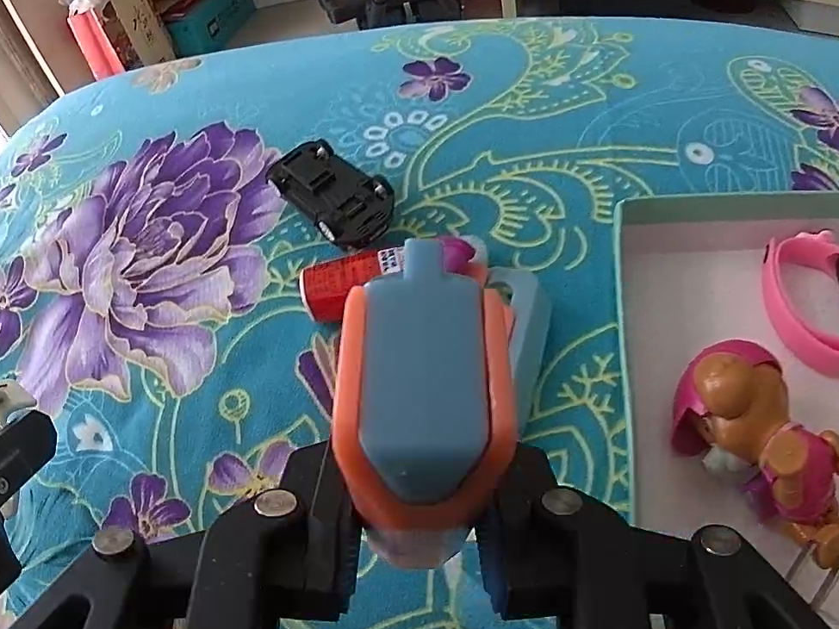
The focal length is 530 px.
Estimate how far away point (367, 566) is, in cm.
15.2
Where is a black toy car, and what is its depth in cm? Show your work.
Position in the image: (347, 202)
Edges: (309, 219), (357, 168)
Apparent size = sqrt((357 - 309)^2 + (219 - 168)^2) = 70 px
Physical size ≈ 3.3 cm
Depth = focal length * physical size / apparent size = 530 * 3.3 / 70 = 25.0 cm
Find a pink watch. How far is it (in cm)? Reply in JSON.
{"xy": [830, 353], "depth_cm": 14.1}
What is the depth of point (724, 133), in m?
0.231
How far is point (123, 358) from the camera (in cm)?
22.6
